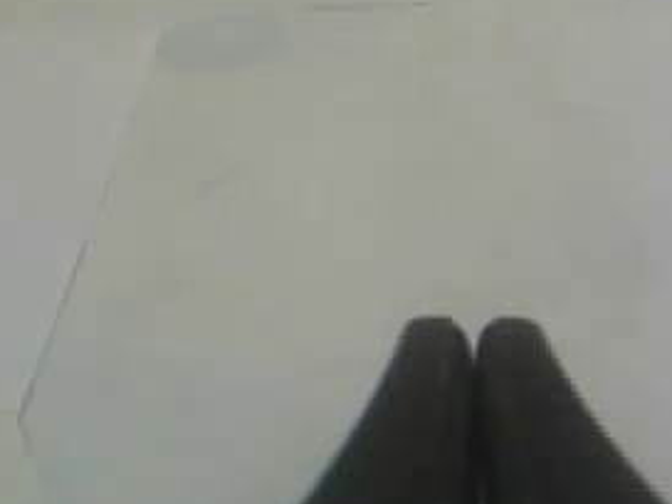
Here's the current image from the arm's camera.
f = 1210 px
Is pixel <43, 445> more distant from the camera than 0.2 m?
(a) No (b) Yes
b
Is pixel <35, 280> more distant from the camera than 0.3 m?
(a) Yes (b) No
a
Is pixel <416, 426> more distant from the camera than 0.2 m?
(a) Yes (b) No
b
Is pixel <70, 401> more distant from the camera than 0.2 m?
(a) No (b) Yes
b
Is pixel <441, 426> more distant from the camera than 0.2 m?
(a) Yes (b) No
b
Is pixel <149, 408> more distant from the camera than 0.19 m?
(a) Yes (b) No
a
